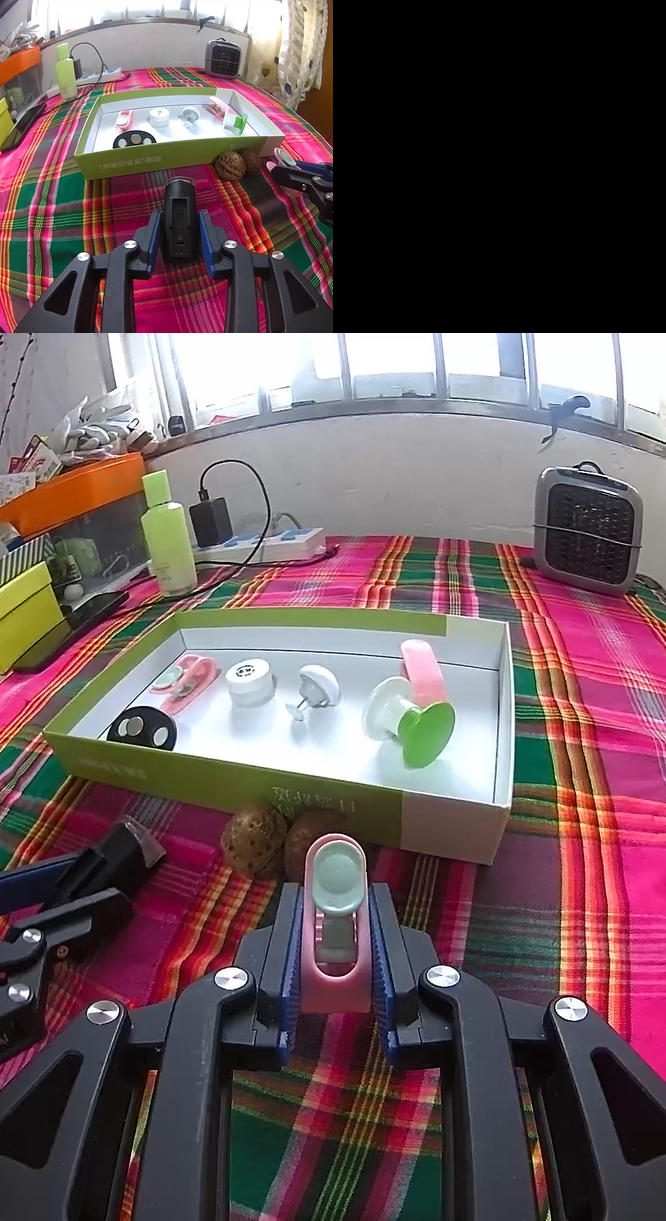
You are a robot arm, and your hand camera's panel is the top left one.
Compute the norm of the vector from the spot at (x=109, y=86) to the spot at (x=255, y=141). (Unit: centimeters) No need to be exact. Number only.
37
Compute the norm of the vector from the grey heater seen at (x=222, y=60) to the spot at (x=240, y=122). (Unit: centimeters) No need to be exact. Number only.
34
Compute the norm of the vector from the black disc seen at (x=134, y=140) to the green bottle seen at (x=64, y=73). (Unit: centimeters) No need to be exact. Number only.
32
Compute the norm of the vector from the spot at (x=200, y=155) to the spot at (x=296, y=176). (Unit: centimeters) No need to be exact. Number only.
9
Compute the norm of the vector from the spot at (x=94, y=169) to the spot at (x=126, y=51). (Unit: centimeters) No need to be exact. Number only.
58
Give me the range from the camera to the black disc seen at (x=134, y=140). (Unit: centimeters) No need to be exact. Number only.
15
